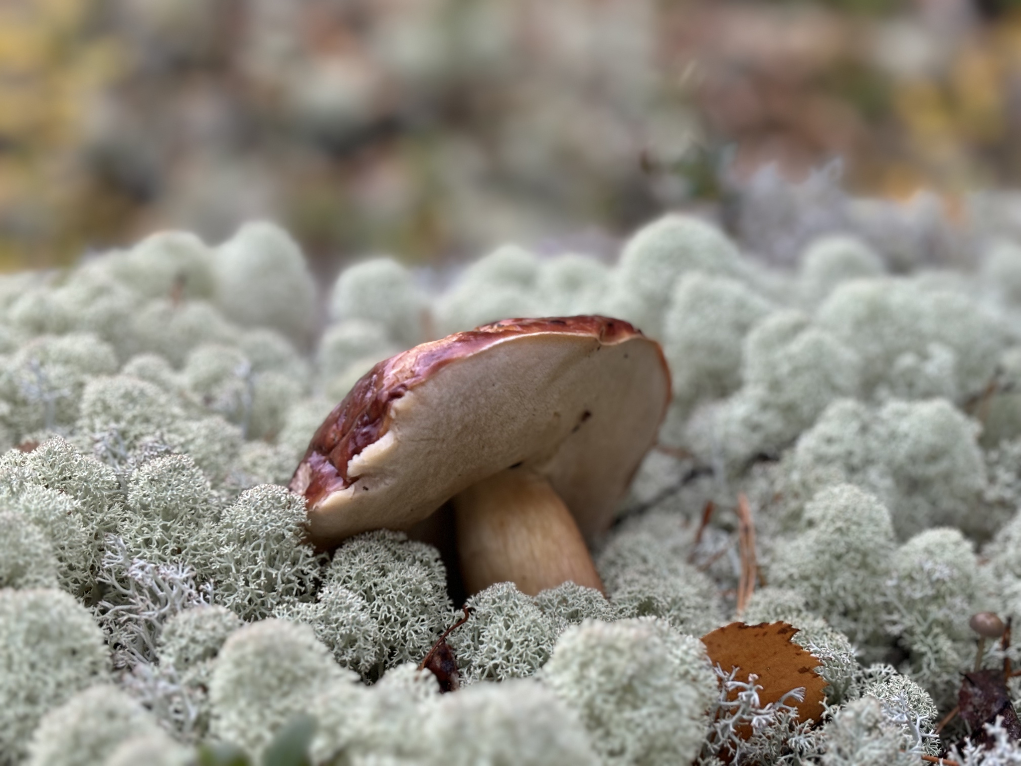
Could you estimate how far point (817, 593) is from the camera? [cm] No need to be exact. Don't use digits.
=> forty-two centimetres
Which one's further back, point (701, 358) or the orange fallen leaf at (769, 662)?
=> point (701, 358)
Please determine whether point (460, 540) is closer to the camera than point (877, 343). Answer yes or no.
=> yes
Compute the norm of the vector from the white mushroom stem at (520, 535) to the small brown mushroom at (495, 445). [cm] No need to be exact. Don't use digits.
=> four centimetres
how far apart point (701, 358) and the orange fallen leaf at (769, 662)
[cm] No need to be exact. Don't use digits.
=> twenty centimetres
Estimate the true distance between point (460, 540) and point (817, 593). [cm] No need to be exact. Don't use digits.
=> eleven centimetres
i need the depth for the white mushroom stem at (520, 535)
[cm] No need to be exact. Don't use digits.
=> forty-one centimetres
